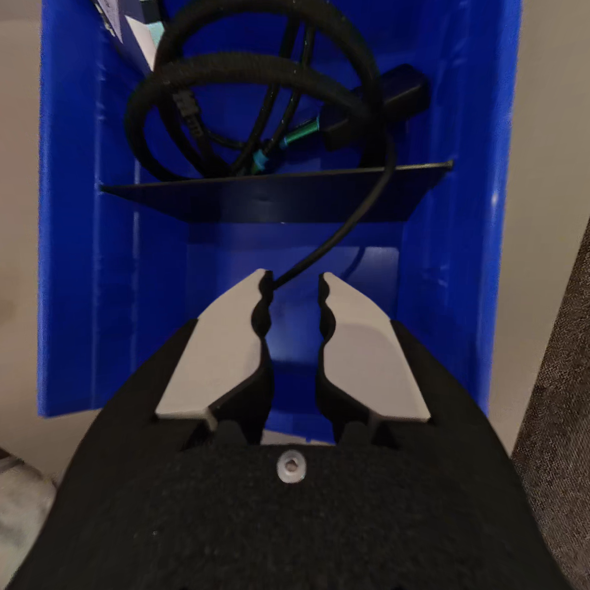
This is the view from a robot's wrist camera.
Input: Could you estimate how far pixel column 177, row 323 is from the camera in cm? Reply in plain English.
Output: I'd say 21.9 cm.
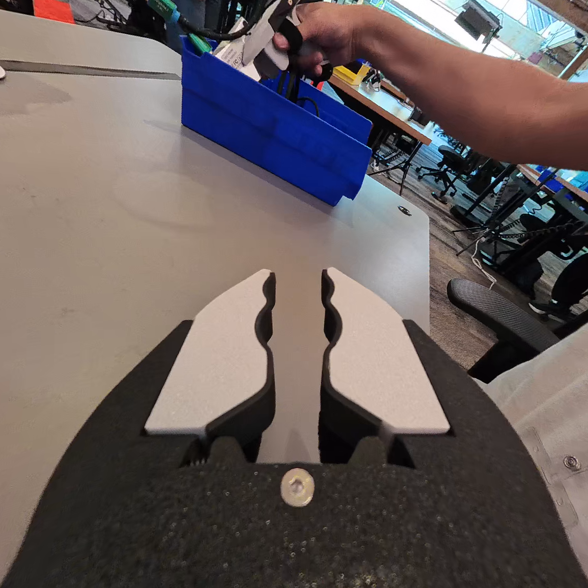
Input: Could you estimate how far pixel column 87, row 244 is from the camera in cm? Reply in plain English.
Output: I'd say 22.1 cm.
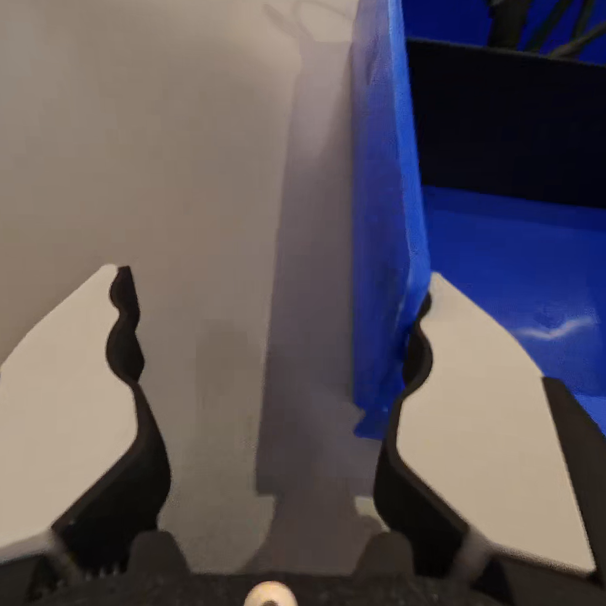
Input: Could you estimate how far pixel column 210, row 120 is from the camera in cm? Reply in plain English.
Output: I'd say 25.6 cm.
